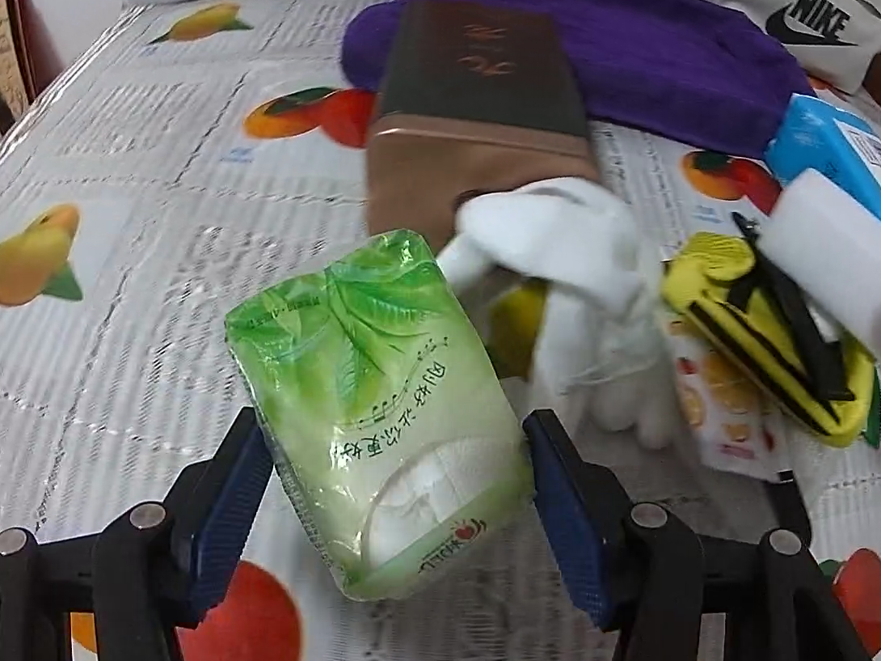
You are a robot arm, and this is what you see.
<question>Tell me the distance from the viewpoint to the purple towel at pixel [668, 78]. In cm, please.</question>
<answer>23 cm.</answer>
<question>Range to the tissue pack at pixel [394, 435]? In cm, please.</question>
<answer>10 cm.</answer>
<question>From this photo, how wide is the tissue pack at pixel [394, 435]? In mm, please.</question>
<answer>54 mm.</answer>
